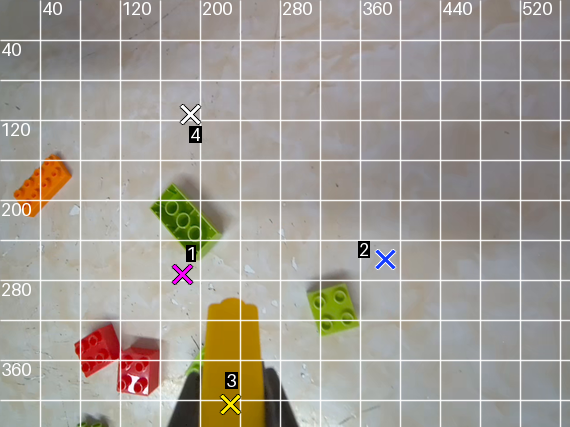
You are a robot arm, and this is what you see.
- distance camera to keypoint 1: 10.8 inches.
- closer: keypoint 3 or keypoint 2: Keypoint 3.
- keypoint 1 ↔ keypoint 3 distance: 8.8 inches.
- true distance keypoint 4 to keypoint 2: 8.8 inches.
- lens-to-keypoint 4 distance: 11.7 inches.
